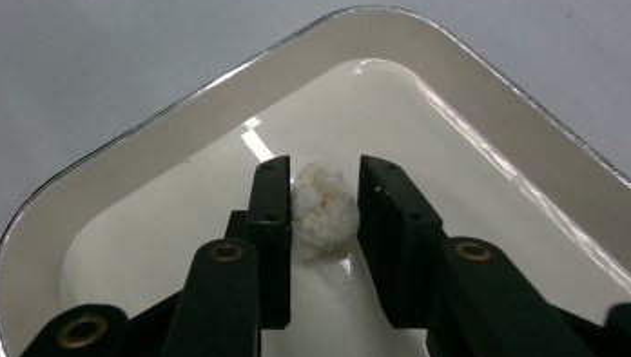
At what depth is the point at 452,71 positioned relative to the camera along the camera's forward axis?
128mm

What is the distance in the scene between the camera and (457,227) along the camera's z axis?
0.386ft

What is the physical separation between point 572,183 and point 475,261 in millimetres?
68

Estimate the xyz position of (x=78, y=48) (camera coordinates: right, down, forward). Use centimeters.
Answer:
(-9.4, -5.2, 14.9)

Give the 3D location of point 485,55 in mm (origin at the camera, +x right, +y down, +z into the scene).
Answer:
(61, -45, 145)

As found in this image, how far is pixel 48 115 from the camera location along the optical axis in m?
0.136

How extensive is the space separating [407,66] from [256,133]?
57 mm

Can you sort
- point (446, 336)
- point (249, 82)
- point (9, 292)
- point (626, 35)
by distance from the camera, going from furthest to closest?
point (626, 35), point (249, 82), point (9, 292), point (446, 336)

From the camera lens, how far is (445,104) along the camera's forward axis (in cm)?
13.4

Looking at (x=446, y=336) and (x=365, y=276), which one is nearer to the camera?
(x=446, y=336)

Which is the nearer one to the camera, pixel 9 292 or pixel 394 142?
pixel 9 292

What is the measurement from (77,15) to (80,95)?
1.67 inches

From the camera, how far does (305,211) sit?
0.091 m

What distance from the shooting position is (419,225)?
70 mm

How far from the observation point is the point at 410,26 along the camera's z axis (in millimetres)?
129

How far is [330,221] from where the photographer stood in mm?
90

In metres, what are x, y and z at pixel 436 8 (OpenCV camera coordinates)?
(0.047, -0.067, 0.155)

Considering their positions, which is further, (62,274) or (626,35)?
(626,35)

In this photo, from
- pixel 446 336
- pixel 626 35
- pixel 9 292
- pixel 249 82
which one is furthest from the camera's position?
pixel 626 35

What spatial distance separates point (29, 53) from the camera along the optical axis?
14.8 centimetres

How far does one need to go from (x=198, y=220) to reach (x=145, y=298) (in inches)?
1.03

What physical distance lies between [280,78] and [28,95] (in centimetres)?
9.7

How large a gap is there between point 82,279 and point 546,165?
139 mm
